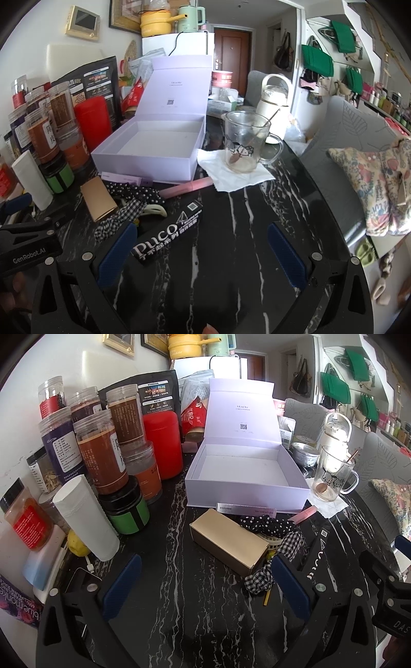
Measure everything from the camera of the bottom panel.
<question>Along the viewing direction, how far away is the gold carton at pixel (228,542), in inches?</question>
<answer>7 inches.</answer>
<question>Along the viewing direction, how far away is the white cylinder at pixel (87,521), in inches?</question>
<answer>6 inches.</answer>
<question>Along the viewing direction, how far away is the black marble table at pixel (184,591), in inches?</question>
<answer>7 inches.</answer>
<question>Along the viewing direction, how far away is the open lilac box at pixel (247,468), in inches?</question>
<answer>15 inches.</answer>
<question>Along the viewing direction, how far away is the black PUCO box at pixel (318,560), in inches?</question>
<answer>7 inches.</answer>
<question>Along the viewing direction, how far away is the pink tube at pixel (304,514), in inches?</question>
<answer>10 inches.</answer>
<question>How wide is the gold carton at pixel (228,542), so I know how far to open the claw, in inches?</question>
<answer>2 inches.</answer>
